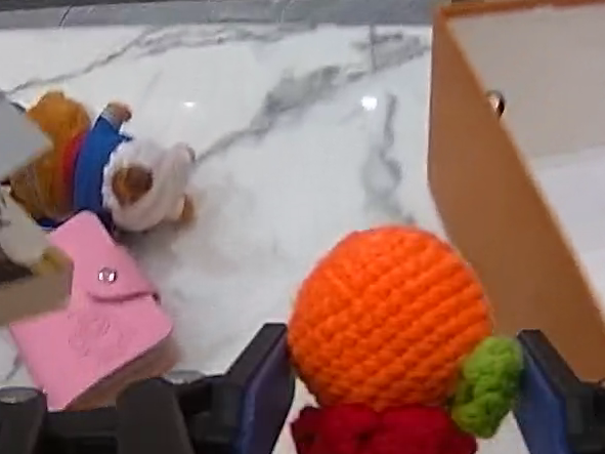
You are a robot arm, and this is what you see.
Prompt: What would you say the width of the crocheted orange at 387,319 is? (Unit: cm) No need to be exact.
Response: 4cm

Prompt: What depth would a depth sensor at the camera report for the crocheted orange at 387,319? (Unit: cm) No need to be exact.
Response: 13cm

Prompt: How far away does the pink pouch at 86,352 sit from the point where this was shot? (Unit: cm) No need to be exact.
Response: 34cm

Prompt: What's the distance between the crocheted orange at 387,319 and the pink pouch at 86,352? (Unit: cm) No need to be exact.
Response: 26cm

